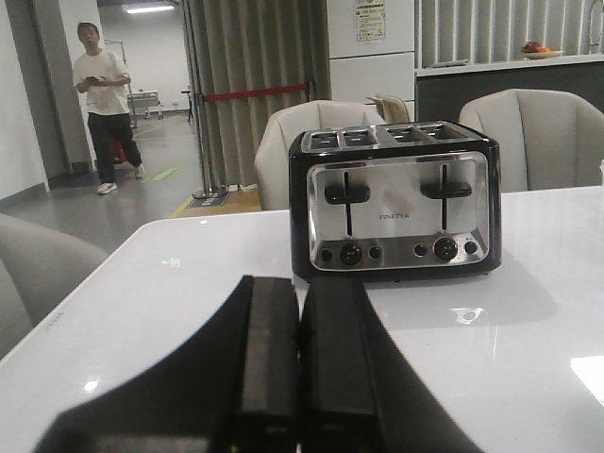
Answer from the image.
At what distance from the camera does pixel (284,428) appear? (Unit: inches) Around 2.8 in
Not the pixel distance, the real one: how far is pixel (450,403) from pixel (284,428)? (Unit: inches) Around 14.0 in
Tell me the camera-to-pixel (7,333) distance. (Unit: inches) Around 24.0 in
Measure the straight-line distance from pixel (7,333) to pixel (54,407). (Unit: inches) Around 10.0 in
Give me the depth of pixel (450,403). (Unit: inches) Around 15.0 in
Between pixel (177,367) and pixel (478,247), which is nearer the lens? Pixel (177,367)
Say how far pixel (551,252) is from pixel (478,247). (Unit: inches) Around 6.3 in
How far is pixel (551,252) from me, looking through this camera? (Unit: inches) Around 25.8 in
